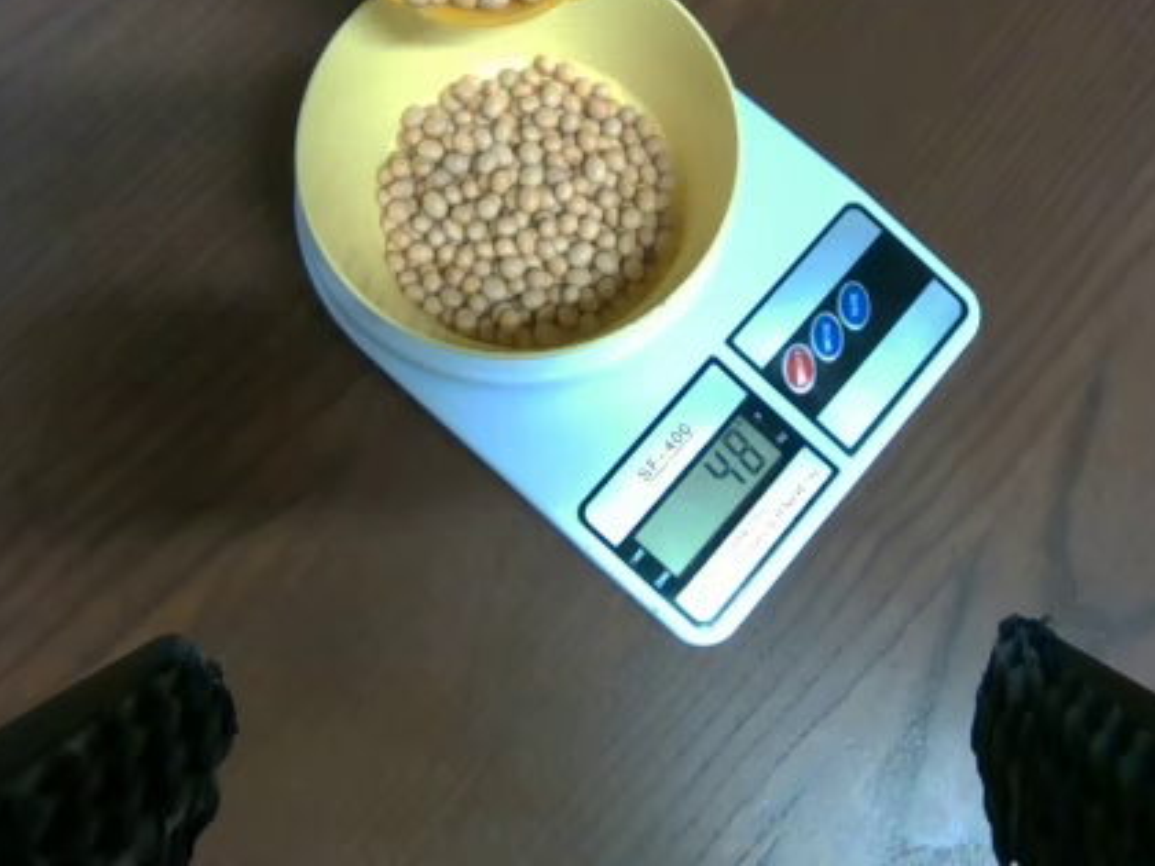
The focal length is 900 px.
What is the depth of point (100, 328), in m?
0.309
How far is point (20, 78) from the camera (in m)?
0.330
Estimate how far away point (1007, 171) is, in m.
0.332
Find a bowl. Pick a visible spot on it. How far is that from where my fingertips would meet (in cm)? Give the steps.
Where the fingertips would meet: at (599, 689), depth ≈ 9.5 cm
Bowl: at (628, 31), depth ≈ 26.5 cm
Forward = object depth - fingertip depth = 26.5 - 9.5 = 17.0 cm
Right of the fingertips ≈ 0.7 cm
Down from the fingertips ≈ -13.5 cm
Distance = sqrt(forward^2 + right^2 + down^2) = sqrt(17.0^2 + 0.7^2 + (-13.5)^2) = 21.7 cm
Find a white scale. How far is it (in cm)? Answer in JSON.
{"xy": [688, 454], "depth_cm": 28.5}
